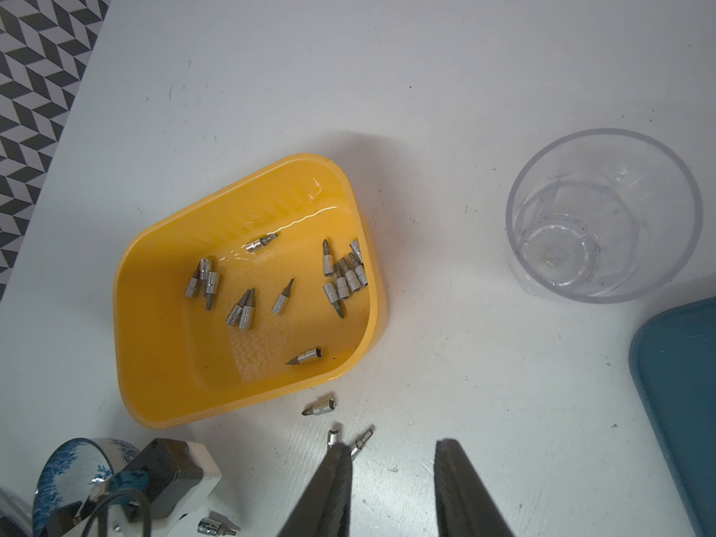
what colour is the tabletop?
The tabletop is white.
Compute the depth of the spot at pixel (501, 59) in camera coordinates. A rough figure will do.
27 centimetres.
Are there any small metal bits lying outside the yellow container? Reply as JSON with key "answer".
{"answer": "yes"}
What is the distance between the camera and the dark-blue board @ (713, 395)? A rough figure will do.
19 centimetres.
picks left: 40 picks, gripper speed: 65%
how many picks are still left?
40 picks
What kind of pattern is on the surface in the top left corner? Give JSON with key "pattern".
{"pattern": "geometric zigzag"}
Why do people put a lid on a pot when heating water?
A lid traps the heat so the water boils faster.
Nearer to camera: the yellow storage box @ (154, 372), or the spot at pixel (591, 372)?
The spot at pixel (591, 372).
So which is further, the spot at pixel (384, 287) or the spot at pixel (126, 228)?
The spot at pixel (126, 228).
